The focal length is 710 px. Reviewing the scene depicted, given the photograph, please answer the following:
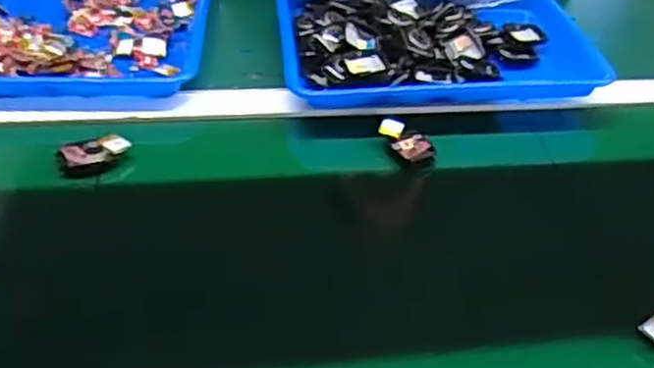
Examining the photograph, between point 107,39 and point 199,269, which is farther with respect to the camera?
point 199,269

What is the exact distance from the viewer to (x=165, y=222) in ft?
3.493

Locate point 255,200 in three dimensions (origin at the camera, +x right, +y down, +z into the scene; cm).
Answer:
(-10.9, 2.6, 112.0)

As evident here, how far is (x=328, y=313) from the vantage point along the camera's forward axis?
113.0cm

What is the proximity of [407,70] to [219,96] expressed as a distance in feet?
0.596

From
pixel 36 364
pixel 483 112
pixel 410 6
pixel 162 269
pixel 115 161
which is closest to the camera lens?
pixel 115 161

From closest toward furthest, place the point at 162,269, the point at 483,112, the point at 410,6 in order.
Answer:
the point at 483,112
the point at 410,6
the point at 162,269

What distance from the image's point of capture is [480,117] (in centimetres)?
71.7

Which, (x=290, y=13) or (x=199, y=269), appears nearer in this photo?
(x=290, y=13)

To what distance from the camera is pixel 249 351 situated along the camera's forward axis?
1.103m

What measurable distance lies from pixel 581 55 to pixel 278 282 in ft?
1.944

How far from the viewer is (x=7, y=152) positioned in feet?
2.641

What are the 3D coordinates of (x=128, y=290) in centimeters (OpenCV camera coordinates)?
(-28.0, 15.3, 103.7)

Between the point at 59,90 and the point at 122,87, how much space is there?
0.055 meters

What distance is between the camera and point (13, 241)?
0.947 meters

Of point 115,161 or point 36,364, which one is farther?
point 36,364

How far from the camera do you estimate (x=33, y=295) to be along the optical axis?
96.1 cm

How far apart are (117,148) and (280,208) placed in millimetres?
511

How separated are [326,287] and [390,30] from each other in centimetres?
52.3

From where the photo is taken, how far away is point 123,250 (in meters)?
1.033

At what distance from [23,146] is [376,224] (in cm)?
53.4

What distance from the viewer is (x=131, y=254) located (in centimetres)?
104.0

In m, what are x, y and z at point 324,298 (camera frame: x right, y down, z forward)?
(-0.003, 0.183, 1.134)
